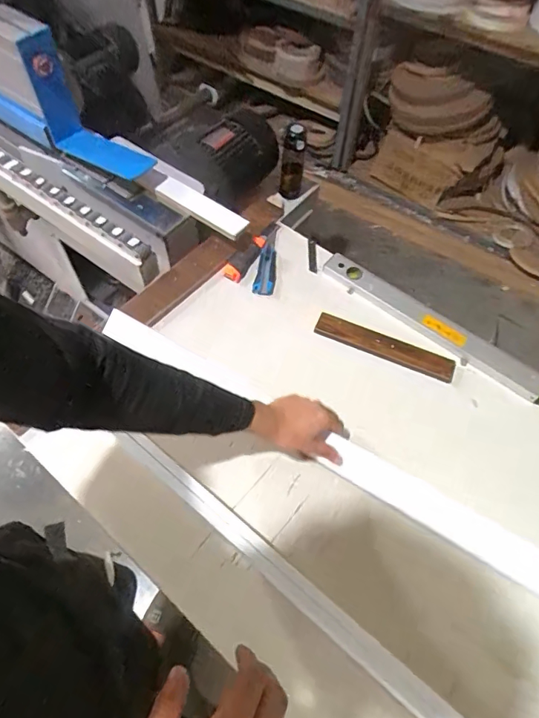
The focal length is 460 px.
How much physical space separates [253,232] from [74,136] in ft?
1.472

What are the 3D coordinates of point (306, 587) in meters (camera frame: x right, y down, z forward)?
(0.051, 0.310, 0.631)

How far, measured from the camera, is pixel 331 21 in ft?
6.958

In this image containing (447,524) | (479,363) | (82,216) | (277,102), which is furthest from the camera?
(277,102)

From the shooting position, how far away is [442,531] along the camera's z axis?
26.96 inches

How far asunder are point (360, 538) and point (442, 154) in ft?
6.798

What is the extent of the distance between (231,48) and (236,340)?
2.184 m

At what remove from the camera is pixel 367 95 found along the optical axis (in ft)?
7.315

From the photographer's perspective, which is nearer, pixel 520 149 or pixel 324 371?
pixel 324 371

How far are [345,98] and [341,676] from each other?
2.351m

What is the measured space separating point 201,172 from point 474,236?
157.6 centimetres

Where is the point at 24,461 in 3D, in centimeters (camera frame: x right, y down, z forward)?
(-83.7, 35.0, 154.6)

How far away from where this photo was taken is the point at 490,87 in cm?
200.6

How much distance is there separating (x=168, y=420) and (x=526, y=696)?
603 millimetres

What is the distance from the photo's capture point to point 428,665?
654 mm

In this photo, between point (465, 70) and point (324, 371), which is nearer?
point (324, 371)

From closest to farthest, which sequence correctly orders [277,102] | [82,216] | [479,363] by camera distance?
1. [479,363]
2. [82,216]
3. [277,102]

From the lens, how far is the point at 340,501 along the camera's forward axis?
730mm

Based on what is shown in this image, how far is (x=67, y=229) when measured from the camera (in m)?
1.053

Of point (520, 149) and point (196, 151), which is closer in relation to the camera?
point (196, 151)

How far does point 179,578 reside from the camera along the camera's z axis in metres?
0.678

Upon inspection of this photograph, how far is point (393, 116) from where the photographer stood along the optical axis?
2.197 metres

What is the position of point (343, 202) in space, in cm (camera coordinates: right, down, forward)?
(41.0, -87.1, 252.3)
